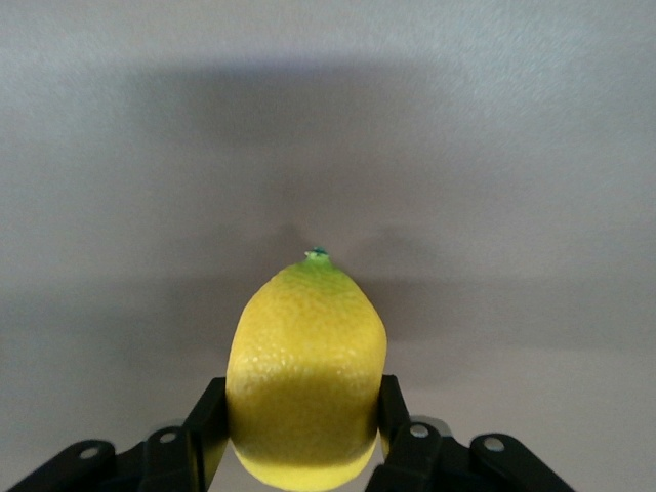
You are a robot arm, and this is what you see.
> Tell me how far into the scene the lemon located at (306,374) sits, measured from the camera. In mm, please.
136 mm
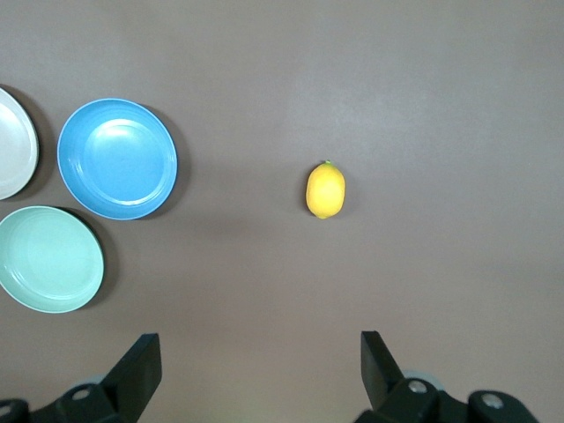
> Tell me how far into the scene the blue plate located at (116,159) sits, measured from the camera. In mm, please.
570 mm
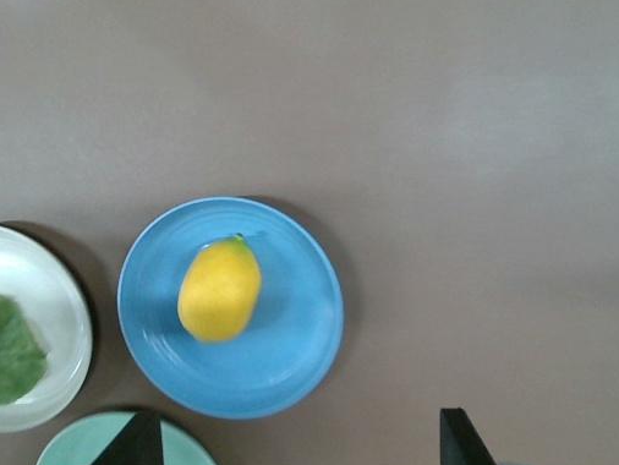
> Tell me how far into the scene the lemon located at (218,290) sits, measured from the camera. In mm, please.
365 mm
